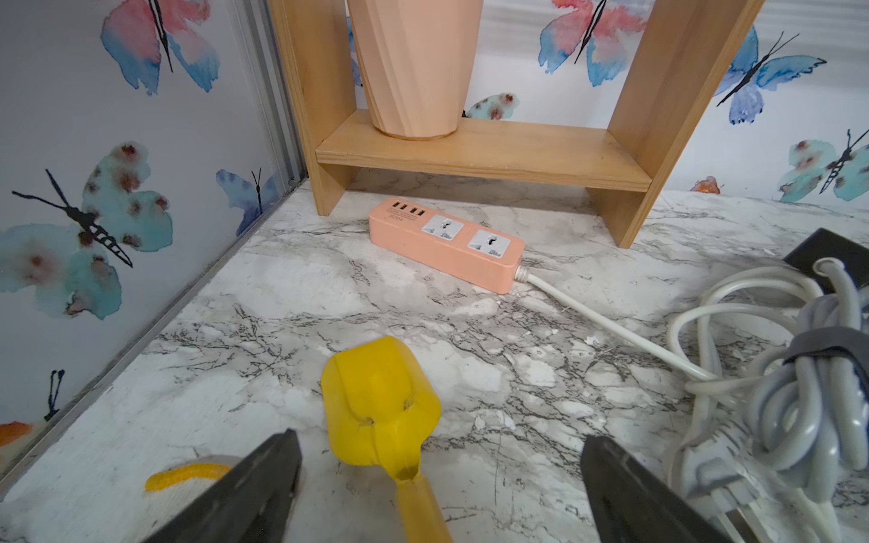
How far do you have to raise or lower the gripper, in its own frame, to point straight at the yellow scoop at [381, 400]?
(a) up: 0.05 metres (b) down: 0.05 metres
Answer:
(b) down: 0.05 metres
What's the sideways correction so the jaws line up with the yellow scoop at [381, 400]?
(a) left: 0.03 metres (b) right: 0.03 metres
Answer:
(a) left: 0.03 metres
